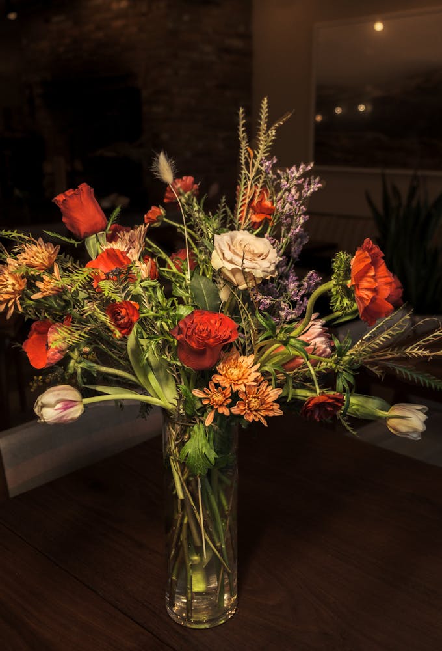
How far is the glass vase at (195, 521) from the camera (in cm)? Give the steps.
Opposite edges: (188, 425), (188, 627)
Real size: about 23.7 cm
Apparent size = 627 - 425 = 202 px
Focal length: about 640 px
Distance = focal length * real size / apparent size = 640 * 23.7 / 202 = 75.1 cm
